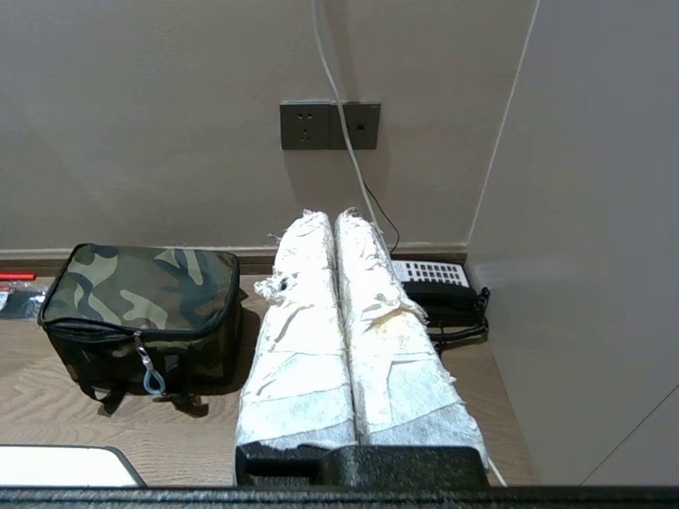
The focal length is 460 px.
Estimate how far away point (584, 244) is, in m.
0.581
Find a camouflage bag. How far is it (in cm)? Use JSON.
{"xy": [138, 320], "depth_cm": 74.6}
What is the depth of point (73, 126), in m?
0.815
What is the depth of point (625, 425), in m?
0.510
